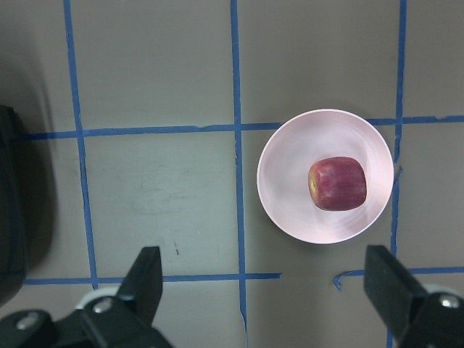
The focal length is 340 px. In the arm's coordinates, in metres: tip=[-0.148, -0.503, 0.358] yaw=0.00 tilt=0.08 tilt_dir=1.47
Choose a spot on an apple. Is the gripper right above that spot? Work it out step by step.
Apple: at (338, 183)
Going straight down, the gripper lands at: (249, 168)
Error right in the image ≈ 0.113 m
Error up in the image ≈ -0.011 m
Image right, in the arm's axes = (cos(yaw), sin(yaw)) = (cos(0.00), sin(0.00)) = (1.000, 0.000)
Image up, in the arm's axes = (-sin(yaw), cos(yaw)) = (0.000, 1.000)
Move = error right × image right + error up × image up = 0.113 × (1.000, 0.000) + (-0.011) × (0.000, 1.000) = (0.113, -0.011) m
Target = tip + move = (-0.148, -0.503) + (0.113, -0.011) = (-0.035, -0.514) m
Distance to move = √(0.113² + (-0.011)²) = 0.114 m
Lined up (within 0.02 m)? 0.114 ≥ 0.02, so no
